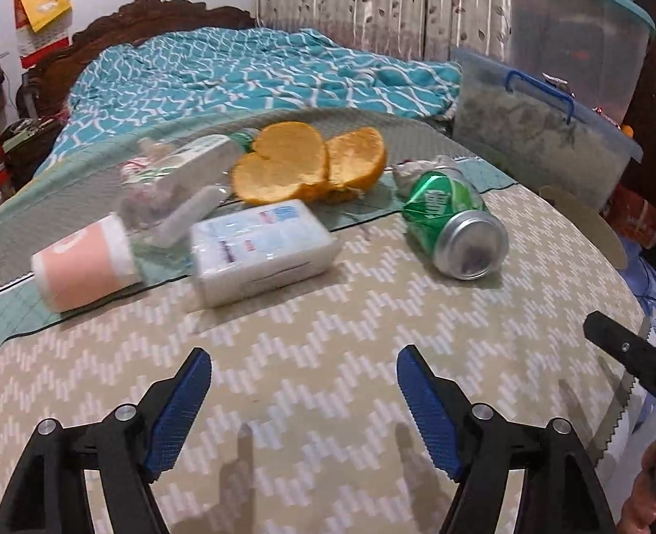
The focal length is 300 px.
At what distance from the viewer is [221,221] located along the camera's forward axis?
211 mm

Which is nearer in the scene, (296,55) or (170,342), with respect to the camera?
(170,342)

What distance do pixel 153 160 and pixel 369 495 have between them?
334 millimetres

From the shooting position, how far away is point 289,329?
193 millimetres

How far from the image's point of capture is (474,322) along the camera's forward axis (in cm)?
20.8

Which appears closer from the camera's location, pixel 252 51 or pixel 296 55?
pixel 296 55

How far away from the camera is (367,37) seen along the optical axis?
1327 millimetres

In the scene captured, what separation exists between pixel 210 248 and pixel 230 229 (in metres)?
0.02

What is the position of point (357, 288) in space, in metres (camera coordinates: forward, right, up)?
(0.223, 0.022, -0.016)

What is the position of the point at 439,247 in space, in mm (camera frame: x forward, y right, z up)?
(217, 84, 15)

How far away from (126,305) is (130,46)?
216.8cm

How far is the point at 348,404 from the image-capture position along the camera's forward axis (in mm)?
159

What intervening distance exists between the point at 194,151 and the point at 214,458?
0.24m

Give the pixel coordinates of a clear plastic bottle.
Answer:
[186,167]

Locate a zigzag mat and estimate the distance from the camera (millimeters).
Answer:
(314, 340), 188 millimeters

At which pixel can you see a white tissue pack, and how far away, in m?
(260, 248), 0.194 m

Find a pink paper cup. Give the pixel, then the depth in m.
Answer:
(83, 266), 0.167 m

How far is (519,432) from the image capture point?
0.07 meters

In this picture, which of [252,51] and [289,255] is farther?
[252,51]

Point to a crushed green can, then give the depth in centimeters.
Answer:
(451, 221), 20.9 centimeters

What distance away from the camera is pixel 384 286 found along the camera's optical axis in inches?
8.88

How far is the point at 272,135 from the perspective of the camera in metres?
0.27

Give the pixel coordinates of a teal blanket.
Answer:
[240,69]
